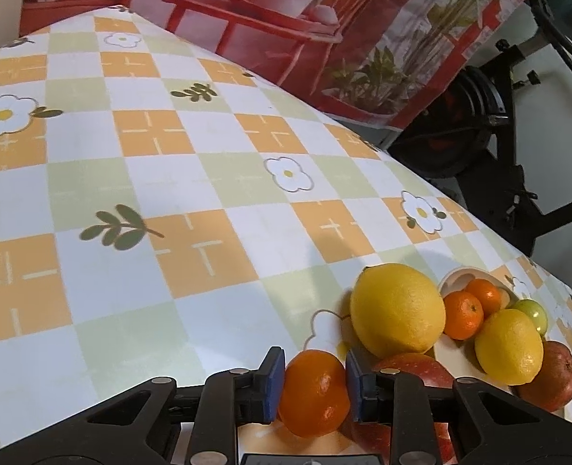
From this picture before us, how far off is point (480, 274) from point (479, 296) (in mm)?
37

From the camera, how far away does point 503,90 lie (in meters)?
1.01

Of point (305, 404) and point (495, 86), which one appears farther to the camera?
point (495, 86)

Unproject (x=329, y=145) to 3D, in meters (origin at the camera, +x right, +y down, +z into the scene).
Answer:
(0.043, -0.087, 0.348)

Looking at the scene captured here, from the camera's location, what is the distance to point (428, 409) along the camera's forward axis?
0.07 m

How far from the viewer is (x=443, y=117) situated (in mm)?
1194

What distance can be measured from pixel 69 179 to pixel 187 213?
81 millimetres

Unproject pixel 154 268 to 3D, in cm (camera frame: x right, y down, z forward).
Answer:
(-7.2, 1.8, 18.5)

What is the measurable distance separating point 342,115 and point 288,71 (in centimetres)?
29.0

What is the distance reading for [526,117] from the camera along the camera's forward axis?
1.17 m

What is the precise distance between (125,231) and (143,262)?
23 mm

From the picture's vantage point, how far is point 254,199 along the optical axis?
0.25 m

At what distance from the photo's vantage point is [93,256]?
0.17 metres

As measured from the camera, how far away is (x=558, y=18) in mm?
1026

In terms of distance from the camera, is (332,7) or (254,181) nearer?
(254,181)

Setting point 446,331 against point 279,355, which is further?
point 446,331

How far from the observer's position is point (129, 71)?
0.28 metres
